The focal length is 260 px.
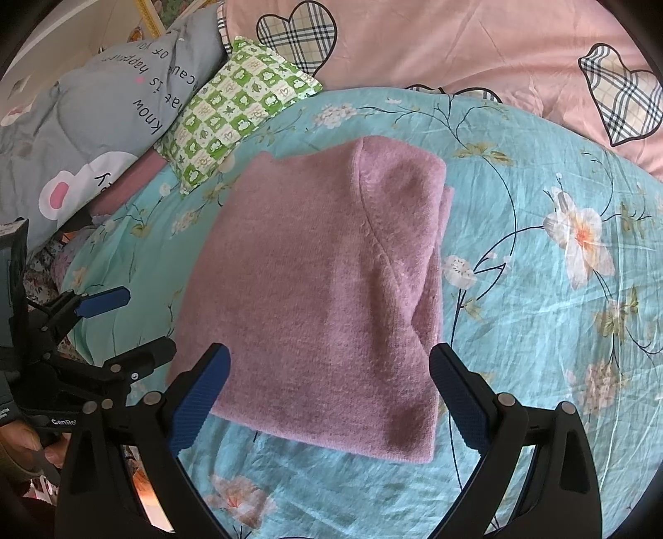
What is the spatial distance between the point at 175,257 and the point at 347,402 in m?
0.329

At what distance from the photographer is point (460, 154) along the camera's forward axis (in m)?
0.245

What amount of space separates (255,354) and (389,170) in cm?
18.9

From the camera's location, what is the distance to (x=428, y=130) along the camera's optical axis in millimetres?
281

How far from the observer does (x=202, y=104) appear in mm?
408

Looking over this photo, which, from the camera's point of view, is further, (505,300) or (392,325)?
(505,300)

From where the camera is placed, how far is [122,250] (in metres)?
0.387

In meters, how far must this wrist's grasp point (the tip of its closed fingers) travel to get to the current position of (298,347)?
0.035

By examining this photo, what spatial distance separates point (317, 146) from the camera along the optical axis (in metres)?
0.342

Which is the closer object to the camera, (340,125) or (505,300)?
(505,300)

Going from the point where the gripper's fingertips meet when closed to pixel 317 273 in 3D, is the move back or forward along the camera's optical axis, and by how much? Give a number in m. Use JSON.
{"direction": "forward", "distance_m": 0.042}

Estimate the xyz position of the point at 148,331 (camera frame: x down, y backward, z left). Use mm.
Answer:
(80, -263, 235)

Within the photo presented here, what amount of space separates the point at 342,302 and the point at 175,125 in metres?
0.561

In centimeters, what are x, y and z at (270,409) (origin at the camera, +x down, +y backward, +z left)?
(9.3, -14.8, 3.9)

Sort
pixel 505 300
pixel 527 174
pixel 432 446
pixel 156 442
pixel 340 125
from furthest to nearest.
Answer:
1. pixel 340 125
2. pixel 527 174
3. pixel 505 300
4. pixel 432 446
5. pixel 156 442

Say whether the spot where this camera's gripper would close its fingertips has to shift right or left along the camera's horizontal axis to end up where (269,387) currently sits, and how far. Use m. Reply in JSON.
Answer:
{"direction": "left", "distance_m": 0.040}

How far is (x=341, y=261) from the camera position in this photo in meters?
0.170

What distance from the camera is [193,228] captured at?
0.359m

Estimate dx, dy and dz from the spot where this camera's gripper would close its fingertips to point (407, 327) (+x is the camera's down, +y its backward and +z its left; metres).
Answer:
(-0.004, -0.009, -0.044)

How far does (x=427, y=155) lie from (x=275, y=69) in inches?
16.20

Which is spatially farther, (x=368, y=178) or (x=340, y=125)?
(x=340, y=125)

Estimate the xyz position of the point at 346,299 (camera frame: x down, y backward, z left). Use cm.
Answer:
(1.8, -15.9, -1.1)

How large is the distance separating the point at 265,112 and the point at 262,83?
0.068 m

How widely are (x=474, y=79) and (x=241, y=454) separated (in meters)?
0.541

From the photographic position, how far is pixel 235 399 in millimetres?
158

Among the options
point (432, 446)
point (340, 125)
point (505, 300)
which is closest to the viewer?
point (432, 446)

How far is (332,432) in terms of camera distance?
129 millimetres
